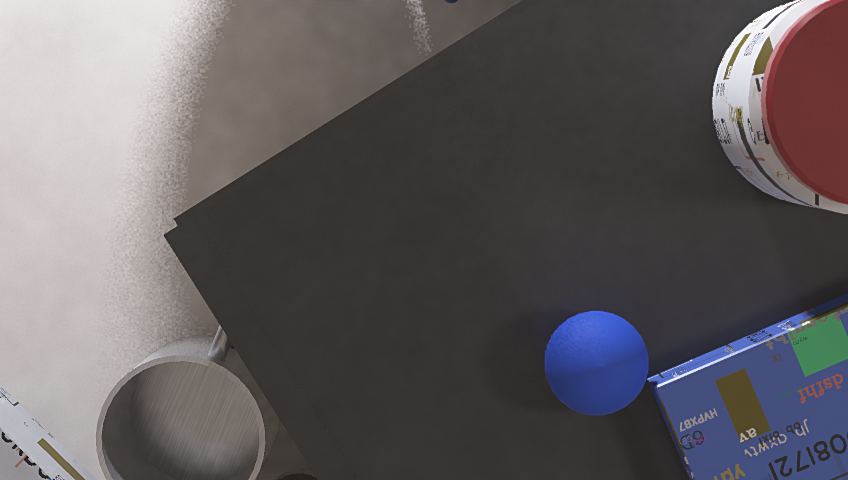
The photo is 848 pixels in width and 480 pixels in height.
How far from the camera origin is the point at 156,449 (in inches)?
46.01

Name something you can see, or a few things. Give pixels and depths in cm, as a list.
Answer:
- ball (596, 363): 83.9 cm

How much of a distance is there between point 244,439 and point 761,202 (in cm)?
39.8

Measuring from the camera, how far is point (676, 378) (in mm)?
854

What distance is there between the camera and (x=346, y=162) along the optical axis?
0.878 metres

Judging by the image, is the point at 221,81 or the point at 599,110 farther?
the point at 221,81

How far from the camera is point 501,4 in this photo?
1.159 m

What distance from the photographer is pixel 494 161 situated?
2.879ft

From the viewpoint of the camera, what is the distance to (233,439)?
1168mm

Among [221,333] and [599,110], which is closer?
[599,110]

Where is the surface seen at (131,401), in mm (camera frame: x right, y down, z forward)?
(-163, 90, 1167)

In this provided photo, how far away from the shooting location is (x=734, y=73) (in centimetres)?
81.7

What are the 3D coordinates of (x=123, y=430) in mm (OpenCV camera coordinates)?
(-164, 104, 1141)

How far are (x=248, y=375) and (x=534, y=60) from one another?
0.301m

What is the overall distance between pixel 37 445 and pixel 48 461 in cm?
1.3

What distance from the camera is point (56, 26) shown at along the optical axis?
1160 mm

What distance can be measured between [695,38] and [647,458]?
178mm

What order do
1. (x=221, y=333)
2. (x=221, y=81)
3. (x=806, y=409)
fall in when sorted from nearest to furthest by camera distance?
1. (x=806, y=409)
2. (x=221, y=333)
3. (x=221, y=81)
